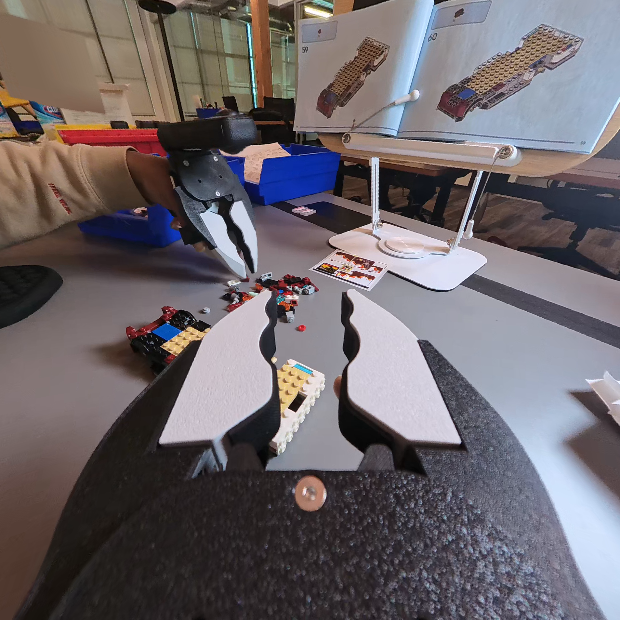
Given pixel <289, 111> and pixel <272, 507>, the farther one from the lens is pixel <289, 111>.
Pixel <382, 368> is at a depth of 8.2 centimetres.
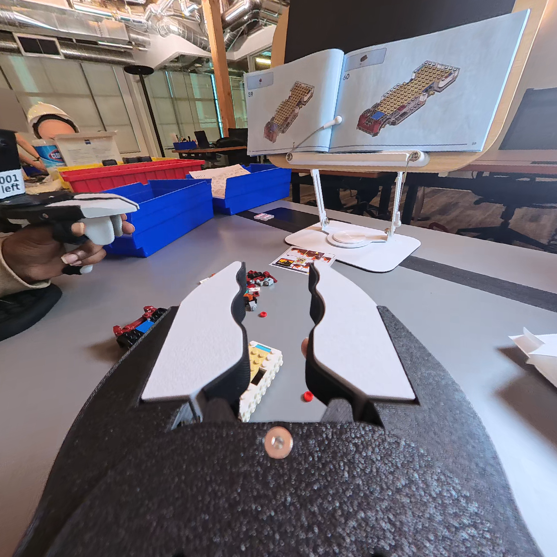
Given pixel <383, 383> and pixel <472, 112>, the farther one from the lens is pixel <472, 112>.
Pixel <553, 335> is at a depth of 22.3 centimetres.
